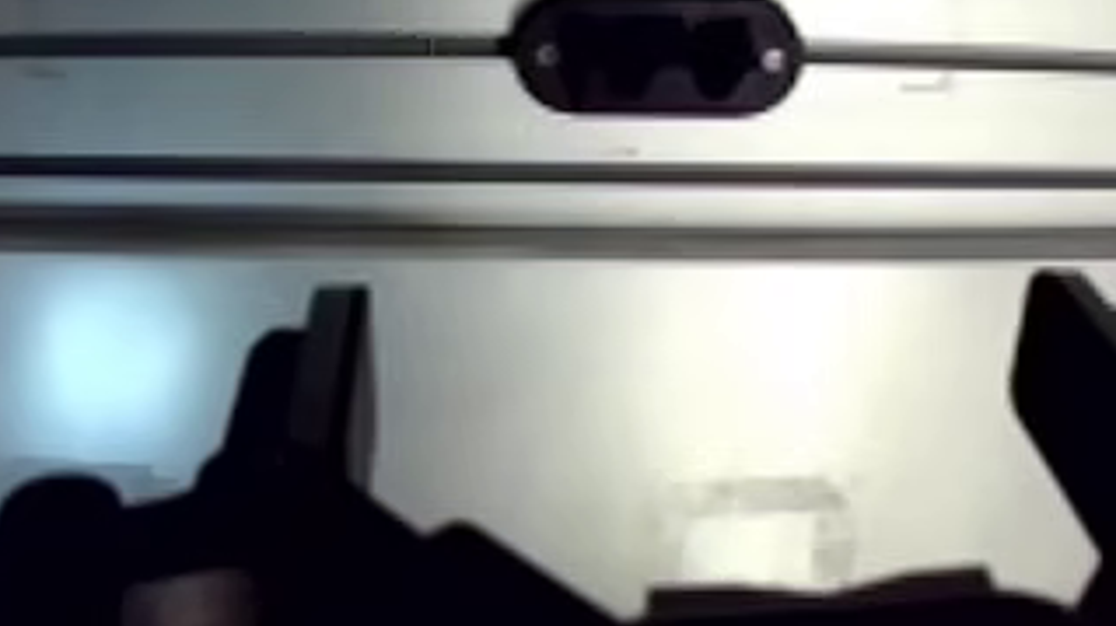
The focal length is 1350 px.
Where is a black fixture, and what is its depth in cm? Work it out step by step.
Location: (655, 50)
Endpoints: (501, 47), (806, 55)
Size in pixels = sqrt((806 - 501)^2 + (55 - 47)^2) = 305 px
True size: about 11.0 cm
Depth = focal length * true size / size in pixels = 1350 * 11.0 / 305 = 48.7 cm
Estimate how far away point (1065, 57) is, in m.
0.485
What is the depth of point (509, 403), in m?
0.536
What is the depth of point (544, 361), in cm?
52.8
